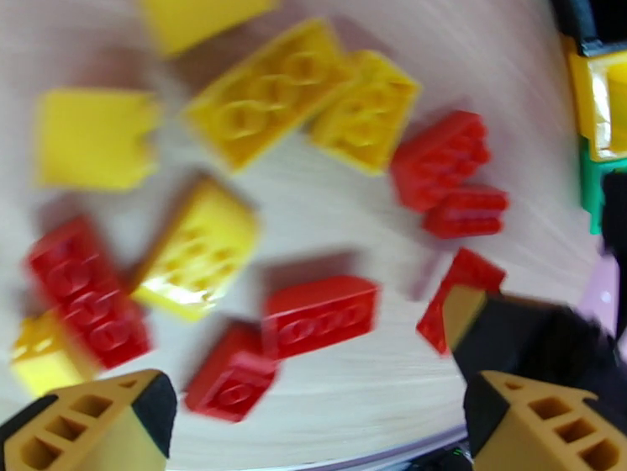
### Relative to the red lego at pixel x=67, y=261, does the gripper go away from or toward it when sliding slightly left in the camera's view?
Toward

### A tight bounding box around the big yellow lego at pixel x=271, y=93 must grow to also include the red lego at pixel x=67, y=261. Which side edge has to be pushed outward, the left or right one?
Left

